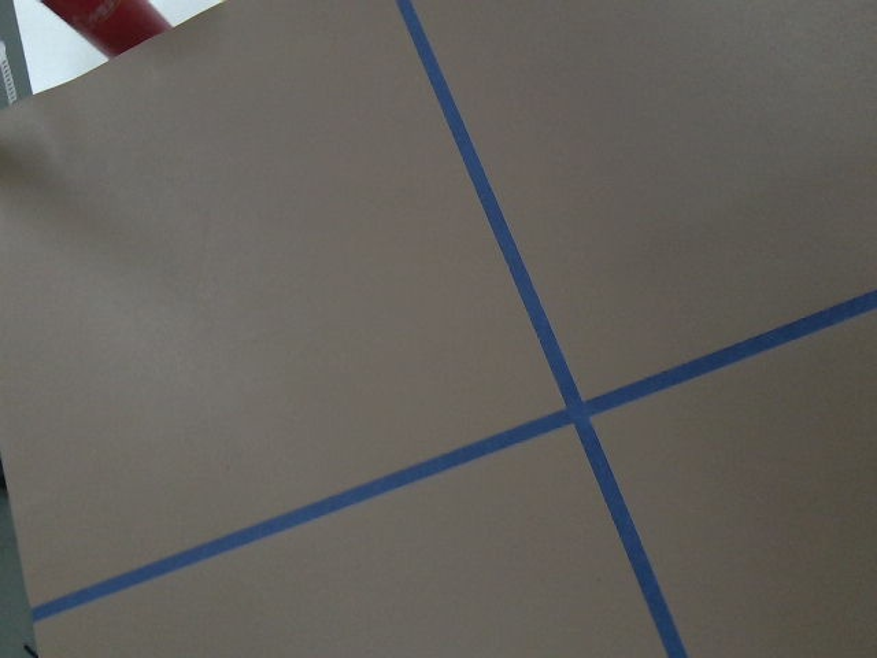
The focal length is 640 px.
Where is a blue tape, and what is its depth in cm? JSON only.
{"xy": [558, 418], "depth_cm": 37.6}
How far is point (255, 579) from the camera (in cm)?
39.6
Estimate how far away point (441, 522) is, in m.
0.379
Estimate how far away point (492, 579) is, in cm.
36.7
